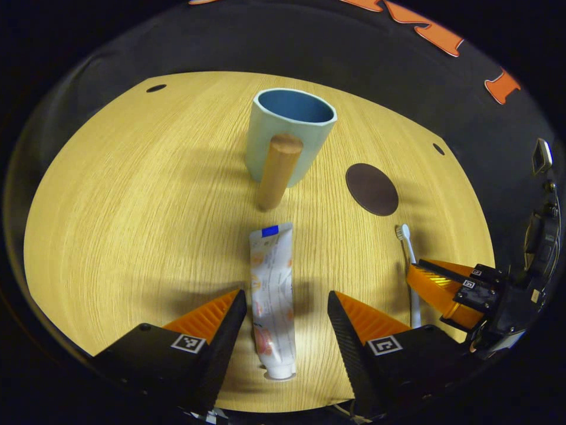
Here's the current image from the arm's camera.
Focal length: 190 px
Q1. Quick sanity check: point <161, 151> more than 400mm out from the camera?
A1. no

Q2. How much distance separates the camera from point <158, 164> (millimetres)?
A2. ~192mm

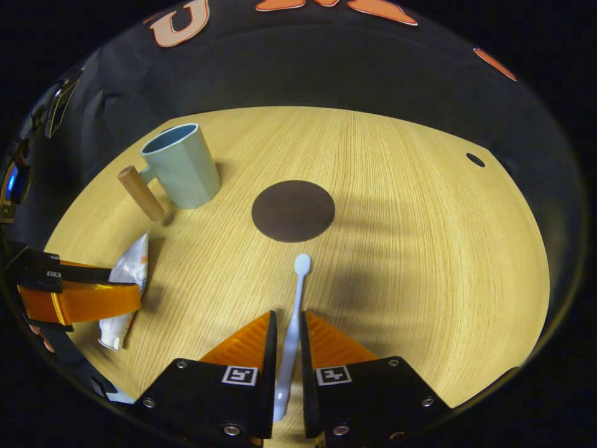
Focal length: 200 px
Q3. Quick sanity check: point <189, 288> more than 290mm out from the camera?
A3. no

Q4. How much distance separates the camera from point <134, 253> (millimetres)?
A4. ~154mm

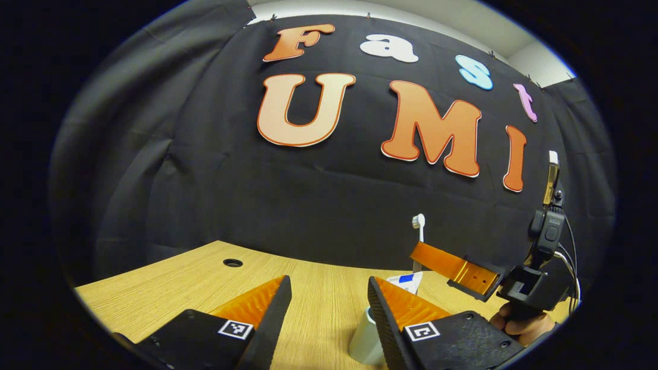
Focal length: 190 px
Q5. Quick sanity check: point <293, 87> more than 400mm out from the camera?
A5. yes

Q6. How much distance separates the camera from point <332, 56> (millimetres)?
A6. ~577mm

